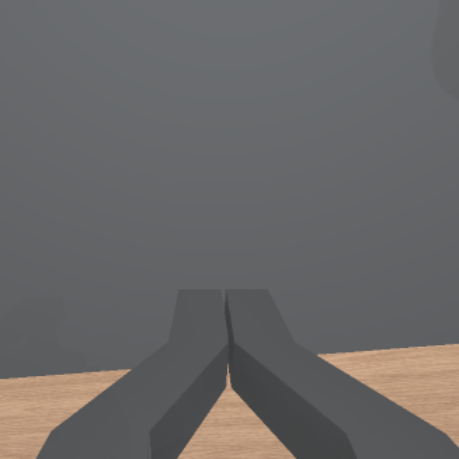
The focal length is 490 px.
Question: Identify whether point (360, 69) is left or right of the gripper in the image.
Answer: right

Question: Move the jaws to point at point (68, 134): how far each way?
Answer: 0.053 m to the left, 0.001 m up

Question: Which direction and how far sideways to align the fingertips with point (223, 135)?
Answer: 0.011 m to the right

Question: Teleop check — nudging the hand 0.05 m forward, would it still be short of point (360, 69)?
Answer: yes

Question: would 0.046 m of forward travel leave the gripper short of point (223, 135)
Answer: yes

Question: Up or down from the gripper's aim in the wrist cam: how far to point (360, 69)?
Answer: 0.028 m up

